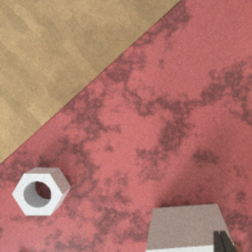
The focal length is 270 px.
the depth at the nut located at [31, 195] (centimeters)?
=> 28.1cm
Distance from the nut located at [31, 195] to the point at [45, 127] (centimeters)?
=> 6.5cm
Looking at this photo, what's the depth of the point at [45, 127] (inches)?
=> 11.1in
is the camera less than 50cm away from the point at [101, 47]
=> No
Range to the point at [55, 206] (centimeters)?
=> 26.6cm
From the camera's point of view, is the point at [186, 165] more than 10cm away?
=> Yes
